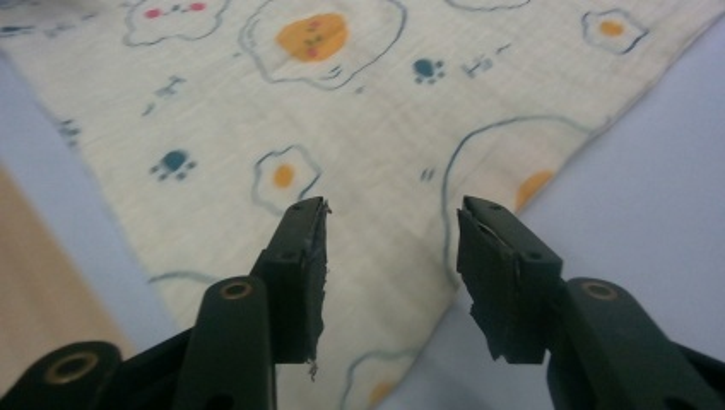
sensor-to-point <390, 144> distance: 6 inches.
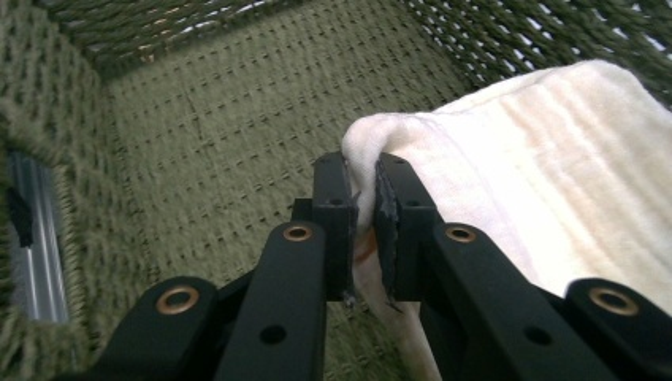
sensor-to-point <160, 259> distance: 8 inches.
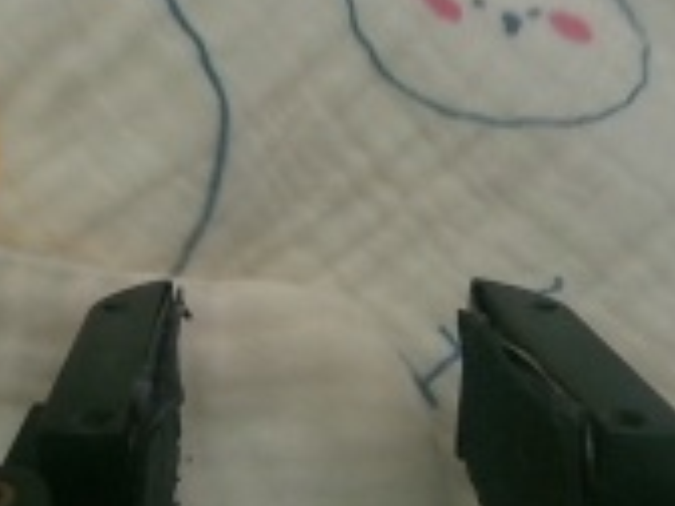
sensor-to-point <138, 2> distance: 5 inches.
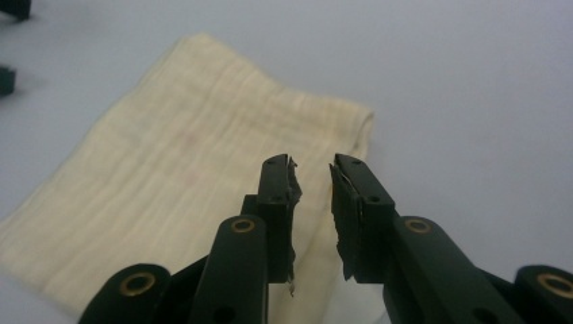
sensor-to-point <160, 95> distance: 8 inches.
